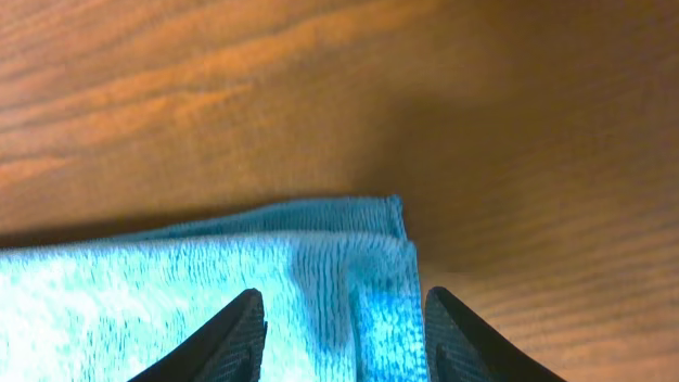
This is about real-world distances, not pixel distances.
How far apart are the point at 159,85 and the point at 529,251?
181 millimetres

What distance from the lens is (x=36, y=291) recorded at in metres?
0.151

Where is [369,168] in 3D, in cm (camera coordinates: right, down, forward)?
(1.2, -0.9, 14.6)

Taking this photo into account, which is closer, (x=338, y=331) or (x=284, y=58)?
(x=338, y=331)

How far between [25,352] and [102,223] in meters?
0.064

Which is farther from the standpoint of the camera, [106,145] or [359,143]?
[106,145]

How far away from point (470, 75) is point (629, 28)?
0.193 feet

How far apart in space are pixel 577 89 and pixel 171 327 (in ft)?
0.604

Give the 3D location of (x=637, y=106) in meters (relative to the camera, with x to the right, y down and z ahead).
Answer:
(0.109, -0.031, 0.128)

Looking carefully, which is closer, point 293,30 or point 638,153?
point 638,153

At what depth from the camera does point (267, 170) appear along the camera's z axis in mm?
156

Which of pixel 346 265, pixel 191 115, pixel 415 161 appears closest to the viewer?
pixel 346 265

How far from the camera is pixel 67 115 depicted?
0.182 metres

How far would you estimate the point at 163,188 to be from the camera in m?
0.166

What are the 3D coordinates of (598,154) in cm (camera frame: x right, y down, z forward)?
(9.6, -1.3, 12.9)

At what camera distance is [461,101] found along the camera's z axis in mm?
141

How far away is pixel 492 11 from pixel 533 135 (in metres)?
0.053

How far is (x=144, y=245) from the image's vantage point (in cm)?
13.8

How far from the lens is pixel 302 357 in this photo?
12.6cm

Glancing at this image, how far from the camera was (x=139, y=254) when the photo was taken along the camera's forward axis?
0.136 meters

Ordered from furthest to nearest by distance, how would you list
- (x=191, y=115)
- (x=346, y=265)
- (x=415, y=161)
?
(x=191, y=115) → (x=415, y=161) → (x=346, y=265)

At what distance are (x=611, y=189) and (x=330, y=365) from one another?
0.119m

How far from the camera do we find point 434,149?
0.464 ft
